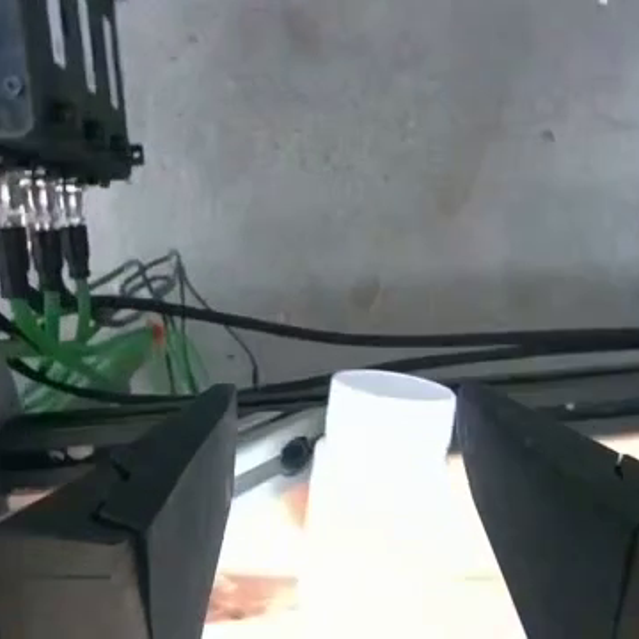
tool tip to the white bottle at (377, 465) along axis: 4.5cm
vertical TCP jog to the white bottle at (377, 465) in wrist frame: down by 4.3cm
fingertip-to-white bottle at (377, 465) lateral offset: right by 1.0cm
